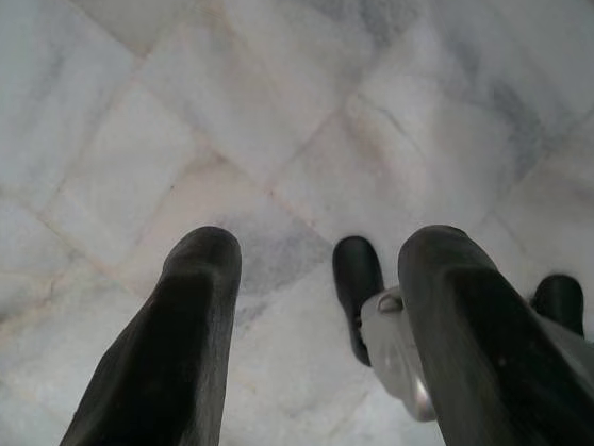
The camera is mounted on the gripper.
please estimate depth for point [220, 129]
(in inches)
25.1in.

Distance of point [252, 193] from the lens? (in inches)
25.1in.

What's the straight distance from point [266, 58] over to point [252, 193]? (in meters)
0.201m.

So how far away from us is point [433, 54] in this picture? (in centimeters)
63.0cm.

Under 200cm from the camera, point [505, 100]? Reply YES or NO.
YES.

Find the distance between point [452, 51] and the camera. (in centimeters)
63.0cm.

